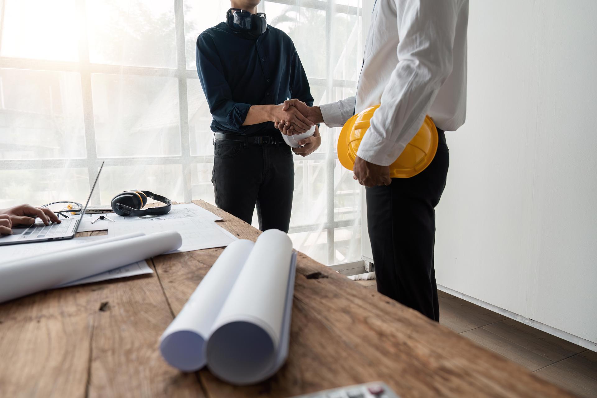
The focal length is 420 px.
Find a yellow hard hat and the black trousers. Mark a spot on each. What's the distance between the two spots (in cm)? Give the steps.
Yellow hard hat: at (408, 156), depth ≈ 124.8 cm
Black trousers: at (409, 233), depth ≈ 124.9 cm
Difference across the image ≈ 22.7 cm
Depth difference = 124.9 - 124.8 = 0.1 cm
Distance = √(difference across the image² + depth difference²) = √(22.7² + 0.1²) = 22.7 cm
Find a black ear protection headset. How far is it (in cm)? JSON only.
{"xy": [138, 203], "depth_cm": 145.2}
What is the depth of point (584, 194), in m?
1.772
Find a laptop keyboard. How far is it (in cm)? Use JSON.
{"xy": [48, 229], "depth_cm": 118.7}
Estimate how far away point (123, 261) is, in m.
0.863
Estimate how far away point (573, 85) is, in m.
1.784
